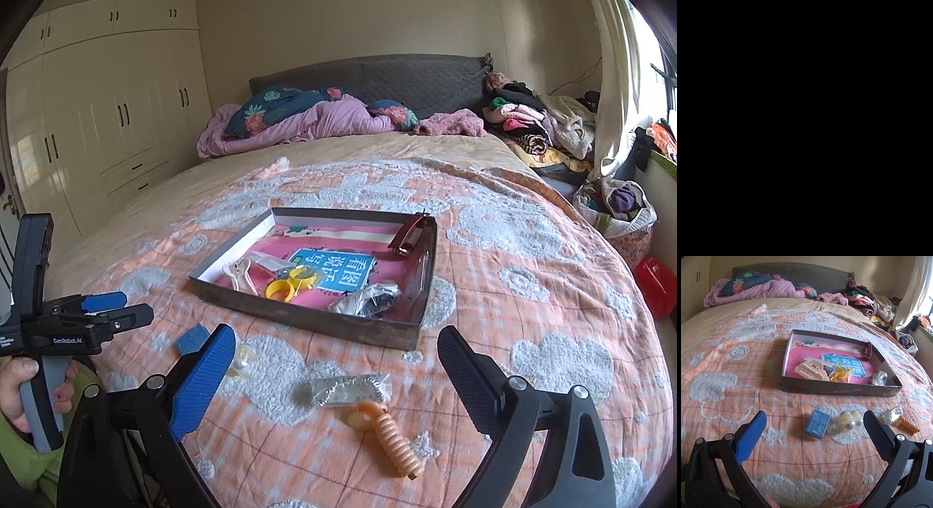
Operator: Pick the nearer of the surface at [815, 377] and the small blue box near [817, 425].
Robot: the small blue box near [817, 425]
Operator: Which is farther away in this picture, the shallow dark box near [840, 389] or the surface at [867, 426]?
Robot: the shallow dark box near [840, 389]
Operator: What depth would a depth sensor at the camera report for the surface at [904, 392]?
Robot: around 280 millimetres
